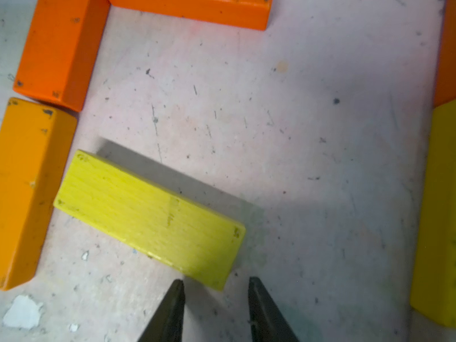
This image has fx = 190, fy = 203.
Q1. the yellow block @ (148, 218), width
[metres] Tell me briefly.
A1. The estimated width of the yellow block @ (148, 218) is 0.029 metres.

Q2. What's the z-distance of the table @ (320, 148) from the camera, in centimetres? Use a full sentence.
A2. The camera sees the table @ (320, 148) at a depth of 9.8 centimetres.

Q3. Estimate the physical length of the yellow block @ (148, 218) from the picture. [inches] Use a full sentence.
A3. The longest side of the yellow block @ (148, 218) is approximately 3.4 inches.

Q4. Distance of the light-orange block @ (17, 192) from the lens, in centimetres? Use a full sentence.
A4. Measured from the camera, the light-orange block @ (17, 192) is 9.6 centimetres away.

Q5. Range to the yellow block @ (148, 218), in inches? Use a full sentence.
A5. The distance between the lens and the yellow block @ (148, 218) is 3.5 inches.

